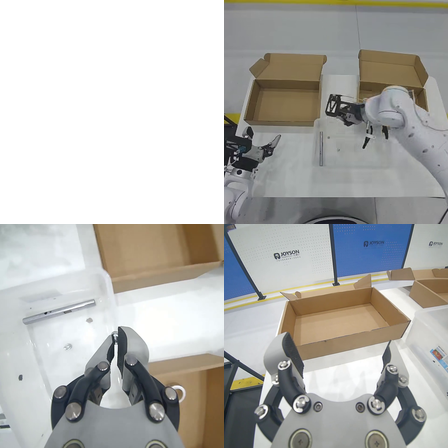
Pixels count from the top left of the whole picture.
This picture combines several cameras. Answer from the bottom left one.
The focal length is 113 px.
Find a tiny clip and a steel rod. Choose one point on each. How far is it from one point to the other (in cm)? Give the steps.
Tiny clip: pixel (67, 346), depth ~ 24.7 cm
Steel rod: pixel (58, 312), depth ~ 23.1 cm
Gap in the image plane ~ 7.6 cm
Depth gap = 24.7 - 23.1 = 1.6 cm
Straight-line distance = sqrt(gap in the image plane**2 + depth gap**2) = sqrt(7.6**2 + 1.6**2) = 7.8 cm
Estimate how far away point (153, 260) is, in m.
0.251
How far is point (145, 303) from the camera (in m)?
0.257
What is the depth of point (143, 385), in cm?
7.0
